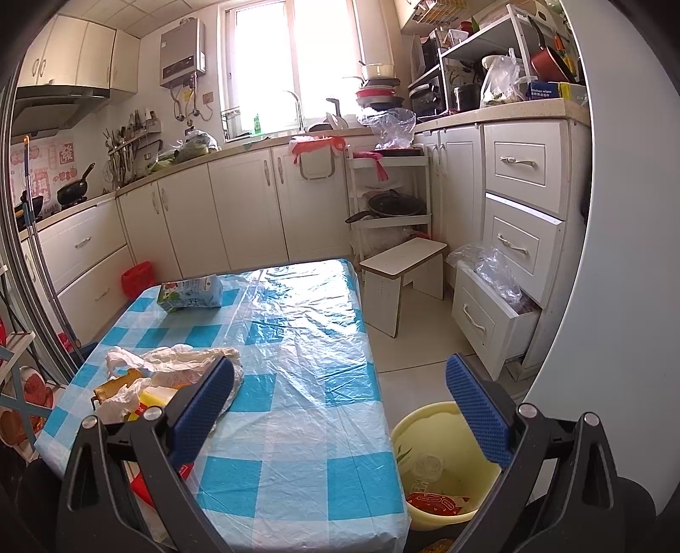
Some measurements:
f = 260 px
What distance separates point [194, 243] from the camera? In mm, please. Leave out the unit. 1396
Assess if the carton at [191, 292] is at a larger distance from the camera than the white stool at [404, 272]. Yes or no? No.
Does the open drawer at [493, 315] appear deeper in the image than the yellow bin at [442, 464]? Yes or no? Yes.
